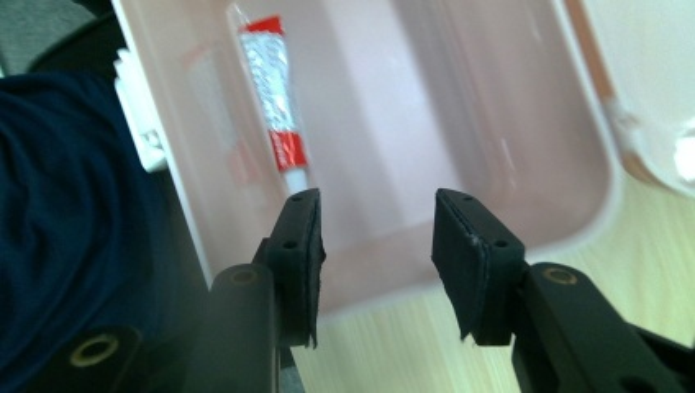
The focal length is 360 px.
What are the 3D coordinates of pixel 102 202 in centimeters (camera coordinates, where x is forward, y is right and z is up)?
(30.7, -21.2, -0.5)

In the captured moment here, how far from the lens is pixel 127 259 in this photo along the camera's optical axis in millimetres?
311

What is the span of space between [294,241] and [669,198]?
0.929 feet

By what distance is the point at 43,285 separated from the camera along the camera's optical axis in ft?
0.957

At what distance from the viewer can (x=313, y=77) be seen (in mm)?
265

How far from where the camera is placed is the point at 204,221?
15.0 centimetres

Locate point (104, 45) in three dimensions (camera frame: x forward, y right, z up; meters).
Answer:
(0.402, -0.276, 0.172)

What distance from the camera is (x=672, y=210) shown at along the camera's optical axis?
24.1cm

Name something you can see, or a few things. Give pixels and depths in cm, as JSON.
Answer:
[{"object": "red-and-white tube", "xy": [274, 105], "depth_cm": 25.9}]

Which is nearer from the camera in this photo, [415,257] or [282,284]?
[282,284]

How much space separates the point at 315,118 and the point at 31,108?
0.846 feet

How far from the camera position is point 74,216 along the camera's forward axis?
0.297 m

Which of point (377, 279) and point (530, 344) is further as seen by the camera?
point (377, 279)

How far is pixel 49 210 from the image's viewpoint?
290 millimetres

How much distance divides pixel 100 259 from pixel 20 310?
0.068 m

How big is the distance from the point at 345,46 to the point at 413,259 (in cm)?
16.5

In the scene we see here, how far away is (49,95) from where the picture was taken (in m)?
0.329
